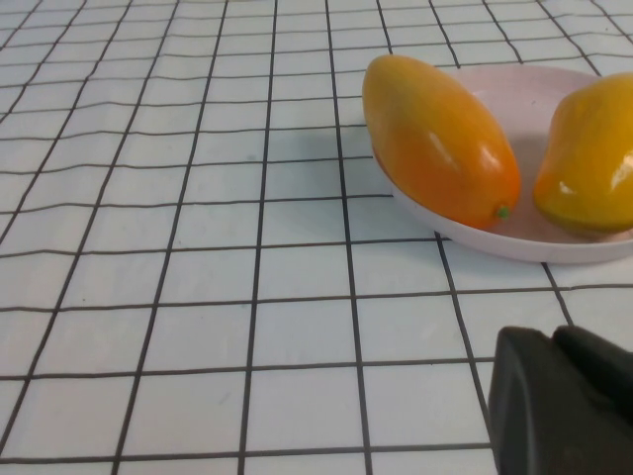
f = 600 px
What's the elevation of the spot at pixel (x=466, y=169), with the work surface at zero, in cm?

Relative to the work surface, the height of the spot at pixel (x=466, y=169) is 5 centimetres.

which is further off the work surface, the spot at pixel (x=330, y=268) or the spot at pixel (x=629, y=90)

Of the spot at pixel (x=330, y=268) and the spot at pixel (x=629, y=90), the spot at pixel (x=629, y=90) is higher.

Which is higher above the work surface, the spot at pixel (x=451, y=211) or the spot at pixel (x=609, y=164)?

Of the spot at pixel (x=451, y=211) and the spot at pixel (x=609, y=164), the spot at pixel (x=609, y=164) is higher.

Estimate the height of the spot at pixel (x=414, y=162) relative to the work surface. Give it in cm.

Relative to the work surface, the height of the spot at pixel (x=414, y=162) is 4 centimetres.

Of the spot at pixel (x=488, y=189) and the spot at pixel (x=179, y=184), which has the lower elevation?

The one that's lower is the spot at pixel (x=179, y=184).

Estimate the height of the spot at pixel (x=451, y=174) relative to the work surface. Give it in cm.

Measured up from the work surface, the spot at pixel (x=451, y=174) is at 4 centimetres.

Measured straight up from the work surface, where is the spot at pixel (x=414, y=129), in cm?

Measured up from the work surface, the spot at pixel (x=414, y=129) is at 5 centimetres.

